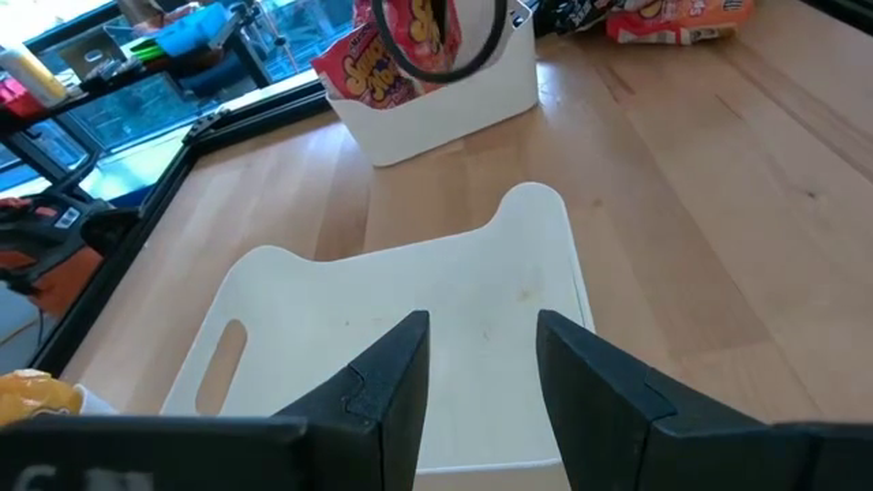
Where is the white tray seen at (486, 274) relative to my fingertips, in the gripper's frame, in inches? right: 0.7 in, down: 2.0 in, forward: 6.0 in
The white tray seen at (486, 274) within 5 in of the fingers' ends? no
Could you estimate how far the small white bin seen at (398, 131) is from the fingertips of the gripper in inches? 13.2 in
